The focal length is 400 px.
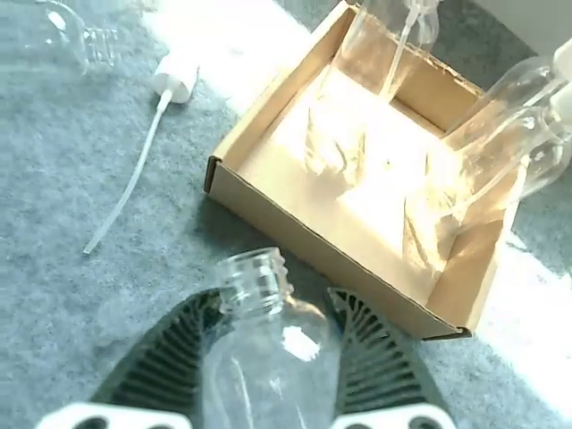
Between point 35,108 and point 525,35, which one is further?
point 525,35

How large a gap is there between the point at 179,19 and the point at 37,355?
0.211m

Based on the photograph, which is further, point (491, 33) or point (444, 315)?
point (491, 33)

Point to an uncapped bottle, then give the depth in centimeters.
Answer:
[269,358], 11.6 centimeters

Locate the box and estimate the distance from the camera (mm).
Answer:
(313,242), 201 mm

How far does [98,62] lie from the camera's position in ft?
0.774

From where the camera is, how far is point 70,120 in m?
0.219

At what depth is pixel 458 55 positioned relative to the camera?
1.066ft

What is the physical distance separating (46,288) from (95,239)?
3.0cm

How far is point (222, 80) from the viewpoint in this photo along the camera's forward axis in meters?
0.255

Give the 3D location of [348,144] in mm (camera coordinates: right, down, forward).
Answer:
(33, -46, 263)

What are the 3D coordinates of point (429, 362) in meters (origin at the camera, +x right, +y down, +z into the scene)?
(0.073, 0.081, 0.223)

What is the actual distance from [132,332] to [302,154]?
0.137 meters

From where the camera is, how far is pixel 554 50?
13.75 inches

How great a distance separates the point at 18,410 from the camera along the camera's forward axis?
0.546 ft

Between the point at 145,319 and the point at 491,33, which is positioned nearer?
the point at 145,319

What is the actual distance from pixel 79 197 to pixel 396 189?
0.603 ft

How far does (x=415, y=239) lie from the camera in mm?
252

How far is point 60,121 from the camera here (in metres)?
0.217
